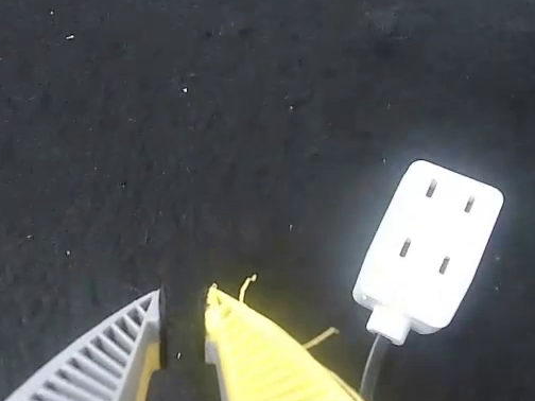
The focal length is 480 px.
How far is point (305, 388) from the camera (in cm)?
8.9
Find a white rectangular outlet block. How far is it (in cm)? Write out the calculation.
Pixel: (428, 249)
Edge pixels: (386, 339), (461, 175)
Span in the image = sqrt((461 - 386)^2 + (339 - 175)^2) = 180 px
Actual span: about 5.7 cm
Depth = focal length * actual span / span in the image = 480 * 5.7 / 180 = 15.2 cm
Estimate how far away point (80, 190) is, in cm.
19.5
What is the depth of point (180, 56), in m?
0.22
